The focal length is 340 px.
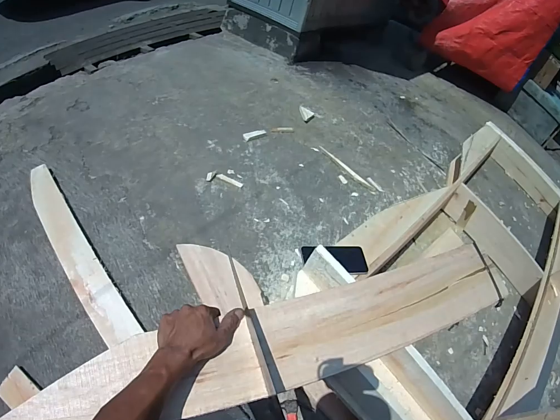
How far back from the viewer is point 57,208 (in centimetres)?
88.9

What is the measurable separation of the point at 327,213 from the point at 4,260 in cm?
103.7

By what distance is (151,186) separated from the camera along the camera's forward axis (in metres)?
1.052

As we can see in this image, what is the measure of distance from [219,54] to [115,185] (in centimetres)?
109.6

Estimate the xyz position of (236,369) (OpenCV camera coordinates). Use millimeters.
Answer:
(-65, 243, 480)

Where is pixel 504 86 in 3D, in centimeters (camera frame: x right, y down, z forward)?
(169.0, -99.3, 206.0)

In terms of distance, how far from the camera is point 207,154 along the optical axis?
3.899 ft

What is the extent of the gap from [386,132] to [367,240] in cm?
86.1

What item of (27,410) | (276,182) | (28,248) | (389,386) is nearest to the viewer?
(27,410)

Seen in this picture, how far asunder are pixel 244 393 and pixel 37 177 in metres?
0.972

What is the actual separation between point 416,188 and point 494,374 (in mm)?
777

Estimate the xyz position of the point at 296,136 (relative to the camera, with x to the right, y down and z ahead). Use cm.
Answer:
(6.9, -30.1, 137.3)

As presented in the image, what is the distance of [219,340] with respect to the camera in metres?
0.476

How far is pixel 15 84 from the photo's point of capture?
1.410 metres

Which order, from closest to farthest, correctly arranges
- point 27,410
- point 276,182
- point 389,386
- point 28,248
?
1. point 27,410
2. point 389,386
3. point 28,248
4. point 276,182

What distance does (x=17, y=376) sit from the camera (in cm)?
56.9

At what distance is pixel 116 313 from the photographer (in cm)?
75.0

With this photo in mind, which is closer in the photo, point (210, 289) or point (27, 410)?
point (27, 410)

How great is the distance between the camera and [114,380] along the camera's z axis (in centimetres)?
43.1

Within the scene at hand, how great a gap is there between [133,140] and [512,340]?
157.0 cm

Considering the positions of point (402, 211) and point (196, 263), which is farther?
point (402, 211)

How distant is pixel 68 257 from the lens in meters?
0.797
